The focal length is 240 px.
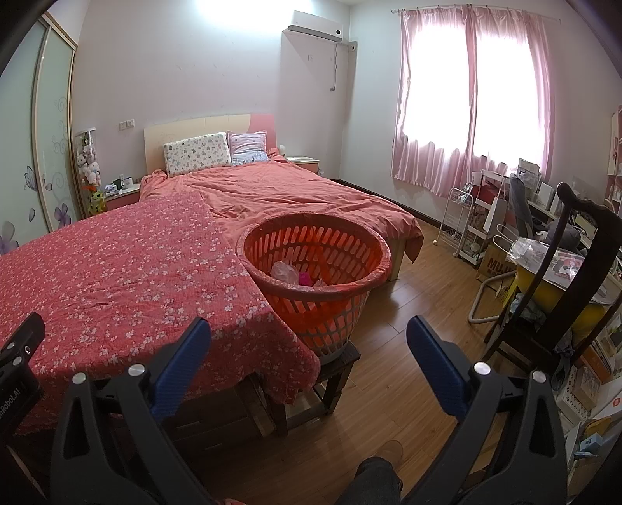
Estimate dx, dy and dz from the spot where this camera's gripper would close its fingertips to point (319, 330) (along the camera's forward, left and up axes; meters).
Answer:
(0.244, -0.015, -0.088)

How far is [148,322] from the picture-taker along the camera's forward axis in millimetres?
221

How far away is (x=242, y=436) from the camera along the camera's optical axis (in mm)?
536

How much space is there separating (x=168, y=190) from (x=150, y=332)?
170.5 centimetres

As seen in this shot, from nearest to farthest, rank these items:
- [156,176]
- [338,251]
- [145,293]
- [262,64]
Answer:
[145,293], [338,251], [156,176], [262,64]

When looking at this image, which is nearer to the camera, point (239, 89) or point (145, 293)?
point (145, 293)

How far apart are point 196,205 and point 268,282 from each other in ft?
1.16

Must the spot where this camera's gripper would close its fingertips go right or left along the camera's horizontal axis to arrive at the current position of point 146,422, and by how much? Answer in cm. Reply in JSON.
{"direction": "left", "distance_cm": 4.5}

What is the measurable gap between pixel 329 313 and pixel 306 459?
0.69m

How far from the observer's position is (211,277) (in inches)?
11.97

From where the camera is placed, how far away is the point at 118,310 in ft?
0.74

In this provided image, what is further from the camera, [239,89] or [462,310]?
[239,89]

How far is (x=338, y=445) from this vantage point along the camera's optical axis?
0.66 m

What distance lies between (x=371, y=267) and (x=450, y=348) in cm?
38.5

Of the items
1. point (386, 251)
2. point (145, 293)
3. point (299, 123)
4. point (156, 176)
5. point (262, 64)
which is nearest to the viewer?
point (145, 293)

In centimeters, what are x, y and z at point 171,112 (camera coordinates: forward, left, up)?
(183.8, 142.8, 145.5)

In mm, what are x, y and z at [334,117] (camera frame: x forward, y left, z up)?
(2928, -337, 1890)

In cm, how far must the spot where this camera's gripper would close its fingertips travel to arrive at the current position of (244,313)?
14.8

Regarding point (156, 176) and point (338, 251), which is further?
point (156, 176)

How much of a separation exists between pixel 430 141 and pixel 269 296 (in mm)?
2461

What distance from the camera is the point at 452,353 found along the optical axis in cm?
7.3

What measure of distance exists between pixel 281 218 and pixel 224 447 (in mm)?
726

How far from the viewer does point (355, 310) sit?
0.39m

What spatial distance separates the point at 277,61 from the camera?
6.985 feet

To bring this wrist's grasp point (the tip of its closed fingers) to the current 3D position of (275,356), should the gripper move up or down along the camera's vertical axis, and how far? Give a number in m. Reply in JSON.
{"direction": "down", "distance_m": 0.096}

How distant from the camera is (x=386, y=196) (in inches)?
110.79

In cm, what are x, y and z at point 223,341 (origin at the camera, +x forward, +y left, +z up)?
(23.5, 9.4, -9.5)
